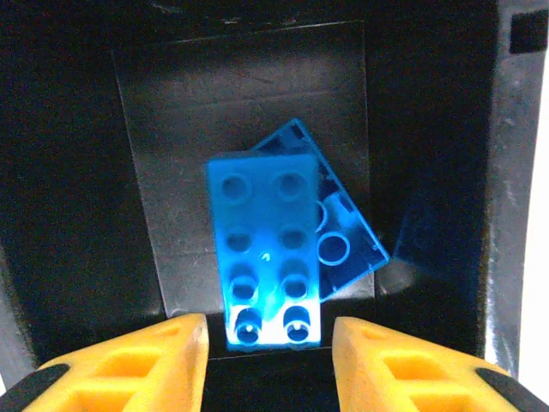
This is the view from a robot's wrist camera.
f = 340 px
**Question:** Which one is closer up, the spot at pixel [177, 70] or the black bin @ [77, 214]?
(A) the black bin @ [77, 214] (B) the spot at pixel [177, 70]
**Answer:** (A)

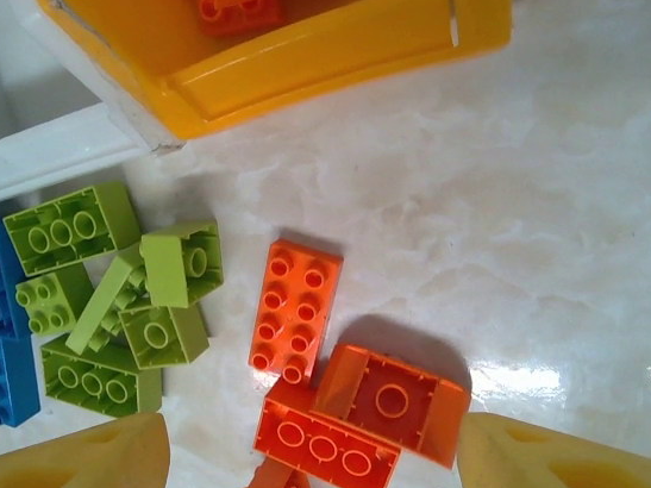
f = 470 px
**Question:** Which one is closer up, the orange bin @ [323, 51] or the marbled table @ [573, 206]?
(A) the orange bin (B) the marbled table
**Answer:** (A)

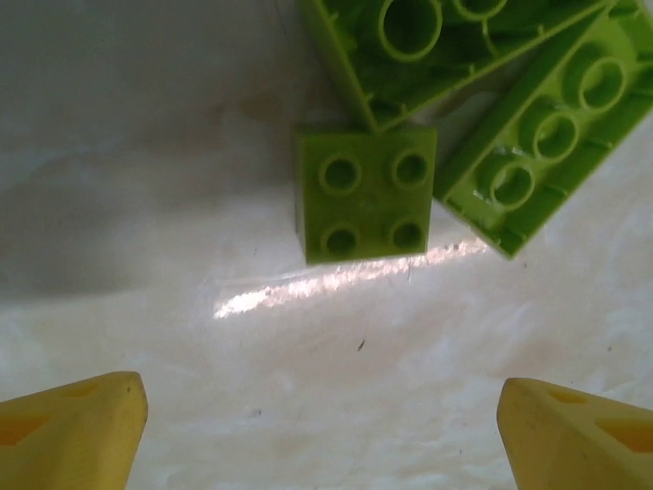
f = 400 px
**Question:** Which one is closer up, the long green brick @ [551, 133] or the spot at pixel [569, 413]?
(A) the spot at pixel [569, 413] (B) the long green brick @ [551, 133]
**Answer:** (A)

